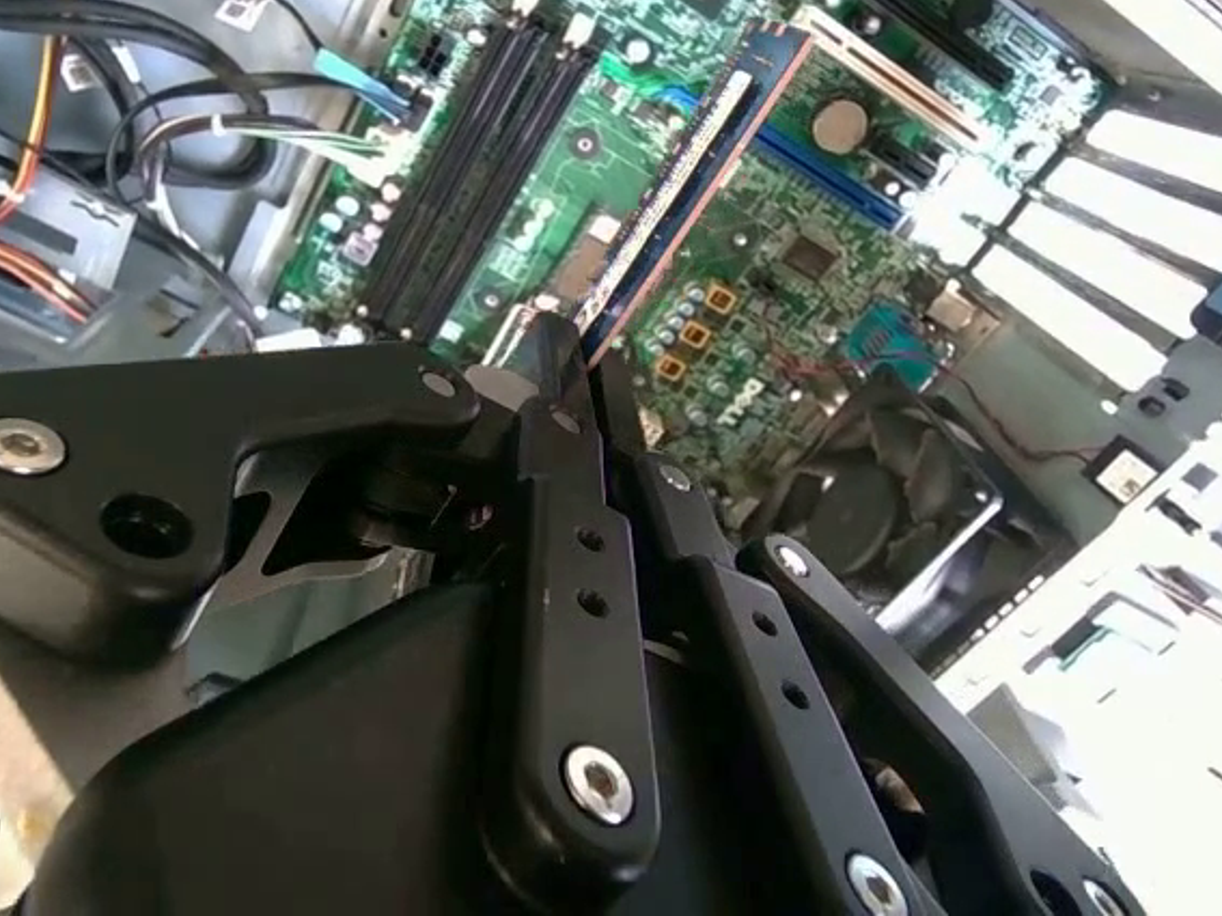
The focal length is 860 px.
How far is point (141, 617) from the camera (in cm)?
6.4
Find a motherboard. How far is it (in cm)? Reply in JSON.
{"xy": [570, 63], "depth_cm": 31.0}
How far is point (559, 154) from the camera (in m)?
0.332
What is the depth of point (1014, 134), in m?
0.330
